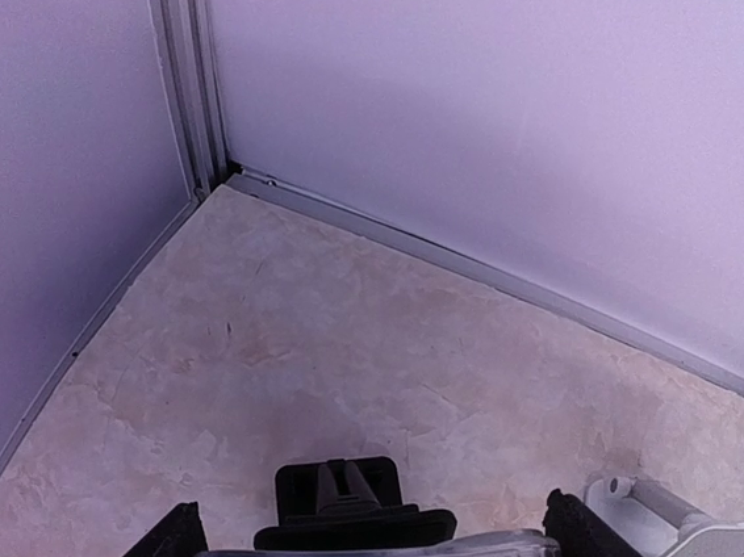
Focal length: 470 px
Move the end effector until it points at the white stand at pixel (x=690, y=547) — how far in each direction, sideways and vertical?
a: left by 0.143 metres, down by 0.080 metres
b: left by 0.143 metres, up by 0.080 metres
c: right by 0.143 metres, up by 0.080 metres
d: right by 0.143 metres, down by 0.080 metres
Answer:
d: right by 0.143 metres, down by 0.080 metres
What's the distance to the white stand from the camera position?
a: 0.152 metres
b: 0.263 metres
c: 0.088 metres
d: 0.454 metres
Answer:
a: 0.152 metres
